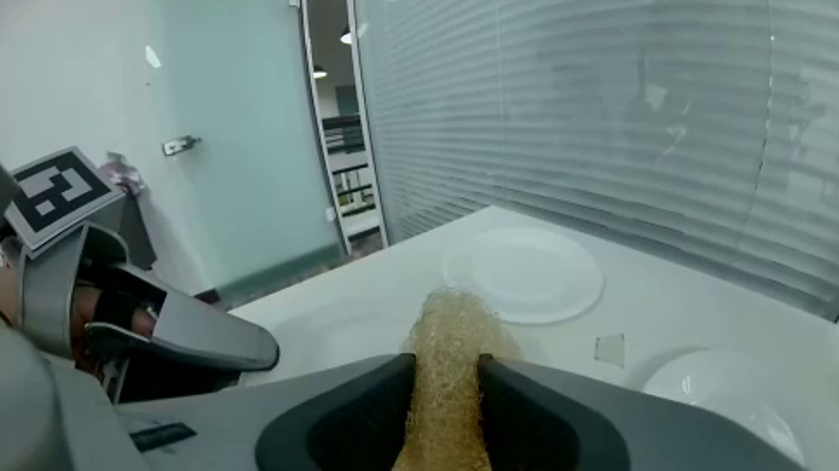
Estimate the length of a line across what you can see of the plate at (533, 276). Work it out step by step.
Real size: about 15.7 cm
Edge pixels: (444, 275), (602, 275)
Apparent size = 602 - 444 = 158 px
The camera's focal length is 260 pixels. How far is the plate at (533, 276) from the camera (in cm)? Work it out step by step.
Depth = focal length * real size / apparent size = 260 * 15.7 / 158 = 25.8 cm
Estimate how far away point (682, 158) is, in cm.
24.6
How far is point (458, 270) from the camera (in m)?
0.27
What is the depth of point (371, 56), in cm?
67.7
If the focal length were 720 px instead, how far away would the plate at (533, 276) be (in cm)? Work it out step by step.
Depth = focal length * real size / apparent size = 720 * 15.7 / 158 = 71.5 cm
